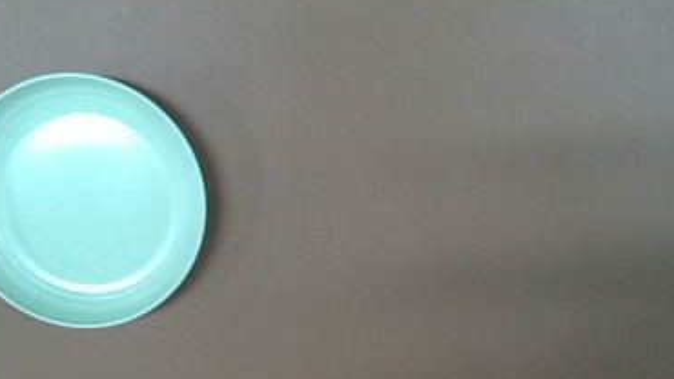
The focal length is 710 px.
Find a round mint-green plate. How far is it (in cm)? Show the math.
Position in the image: (75, 181)
Opposite edges: (77, 73), (77, 327)
Size in the image = 327 − 73 = 254 px
Actual size ≈ 19.9 cm
Distance = focal length × actual size / size in the image = 710 × 19.9 / 254 = 55.6 cm
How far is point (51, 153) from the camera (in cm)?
55.8
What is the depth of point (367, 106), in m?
0.55
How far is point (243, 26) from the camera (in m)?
0.54
